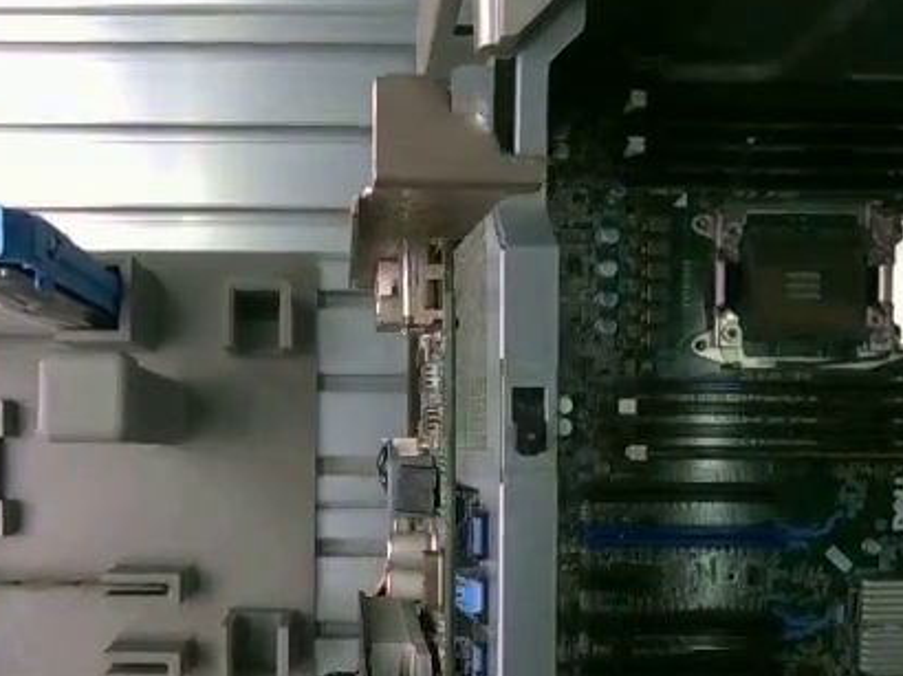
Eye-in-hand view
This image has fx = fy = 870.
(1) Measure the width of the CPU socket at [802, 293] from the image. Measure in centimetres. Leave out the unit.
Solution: 8.0
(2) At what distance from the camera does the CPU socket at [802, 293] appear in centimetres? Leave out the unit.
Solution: 39.6
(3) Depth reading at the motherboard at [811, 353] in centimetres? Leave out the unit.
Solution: 39.7
